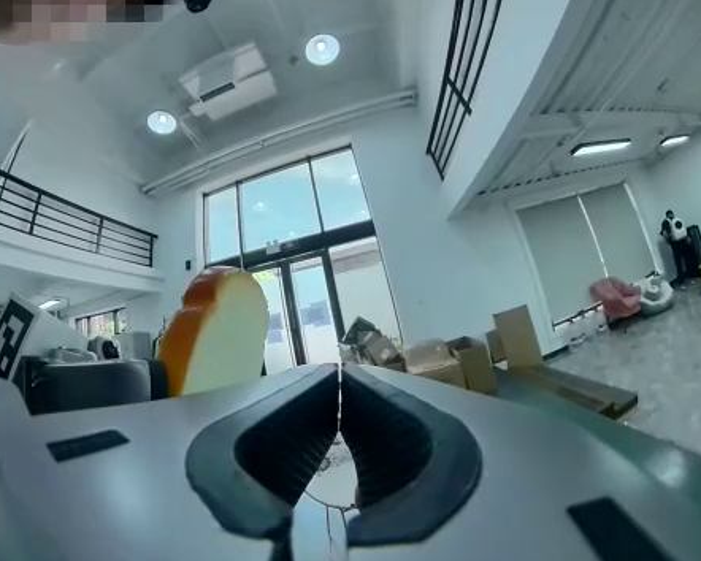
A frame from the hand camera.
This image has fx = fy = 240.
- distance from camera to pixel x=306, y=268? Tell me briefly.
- Roughly 4.19 m.
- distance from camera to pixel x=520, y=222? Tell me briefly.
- Roughly 3.55 m.
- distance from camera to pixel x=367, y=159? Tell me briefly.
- Roughly 4.00 m.
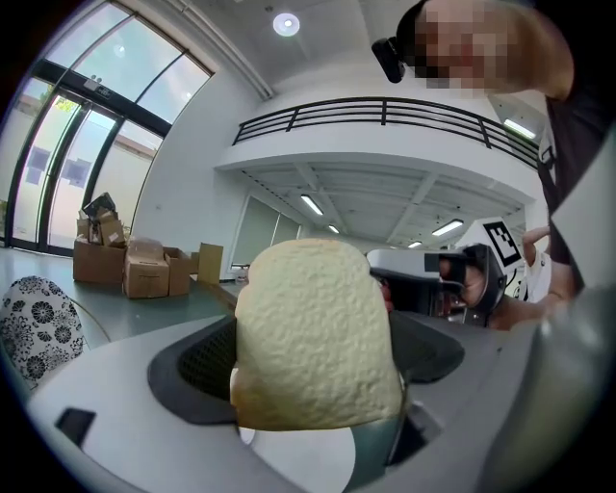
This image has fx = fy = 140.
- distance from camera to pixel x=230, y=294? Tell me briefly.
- Roughly 2.78 m.
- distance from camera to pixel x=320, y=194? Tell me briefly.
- Roughly 3.15 m.
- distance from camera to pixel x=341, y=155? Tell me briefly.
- Roughly 1.55 m.
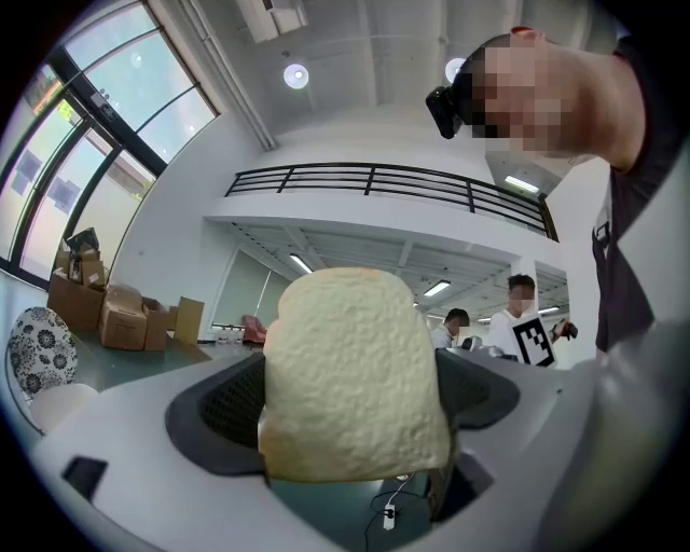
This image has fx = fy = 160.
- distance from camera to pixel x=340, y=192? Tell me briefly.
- Roughly 2.34 m.
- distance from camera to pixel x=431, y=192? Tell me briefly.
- Roughly 2.09 m.
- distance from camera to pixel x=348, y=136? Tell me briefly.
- Roughly 2.89 m.
